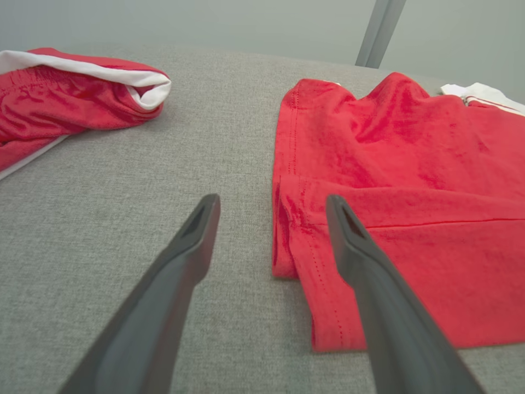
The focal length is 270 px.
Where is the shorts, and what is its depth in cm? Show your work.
Pixel: (23, 103)
Edge pixels: (2, 51), (44, 152)
Apparent span = √((44 − 2)² + (152 − 51)²) = 109 px
True span ≈ 7.4 cm
Distance = focal length × true span ÷ apparent span = 270 × 7.4 ÷ 109 = 18.3 cm
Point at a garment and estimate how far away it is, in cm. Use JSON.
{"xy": [435, 192], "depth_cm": 17.0}
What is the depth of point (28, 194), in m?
0.17
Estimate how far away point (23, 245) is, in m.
0.14
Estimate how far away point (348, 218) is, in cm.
9.0
